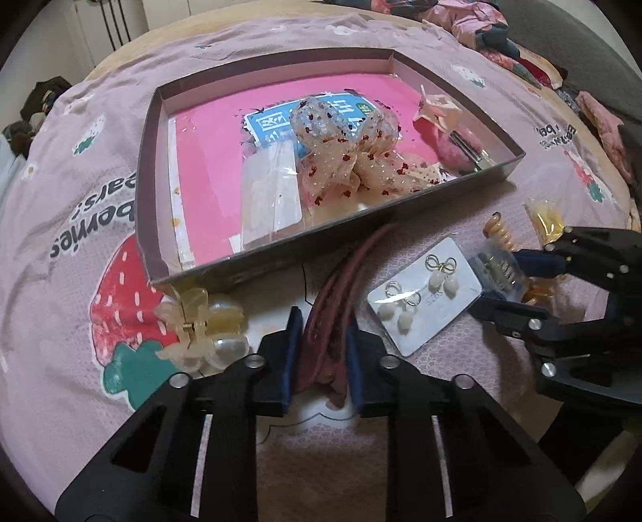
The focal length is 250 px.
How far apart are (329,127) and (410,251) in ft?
0.322

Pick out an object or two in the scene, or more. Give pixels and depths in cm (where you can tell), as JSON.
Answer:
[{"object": "maroon hair clip", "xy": [341, 281], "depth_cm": 11.6}, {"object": "shallow box", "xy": [189, 265]}, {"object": "pink bedspread", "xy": [72, 193]}]

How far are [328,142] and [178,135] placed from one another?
15.1cm

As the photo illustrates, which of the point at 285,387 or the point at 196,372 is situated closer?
the point at 285,387

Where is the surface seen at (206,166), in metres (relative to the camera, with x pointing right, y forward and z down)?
(-0.088, 0.166, -0.069)

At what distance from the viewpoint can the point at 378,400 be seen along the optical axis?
0.211ft

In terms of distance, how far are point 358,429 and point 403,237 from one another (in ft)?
0.370

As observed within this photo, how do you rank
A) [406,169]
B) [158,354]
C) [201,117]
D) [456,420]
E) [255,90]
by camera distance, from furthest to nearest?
[255,90] → [201,117] → [406,169] → [158,354] → [456,420]

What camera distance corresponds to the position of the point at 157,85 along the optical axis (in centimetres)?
22.0

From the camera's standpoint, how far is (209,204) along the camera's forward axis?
151mm

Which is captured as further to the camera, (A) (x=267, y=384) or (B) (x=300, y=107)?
(B) (x=300, y=107)

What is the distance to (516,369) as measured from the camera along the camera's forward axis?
111mm

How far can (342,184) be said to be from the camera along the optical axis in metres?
0.124

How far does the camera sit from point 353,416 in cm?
10.1

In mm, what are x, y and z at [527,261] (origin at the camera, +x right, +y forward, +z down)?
(137, 121, 3)

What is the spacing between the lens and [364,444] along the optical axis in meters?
0.095

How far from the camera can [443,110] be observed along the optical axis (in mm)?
165

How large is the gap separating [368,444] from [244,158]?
20.0 centimetres
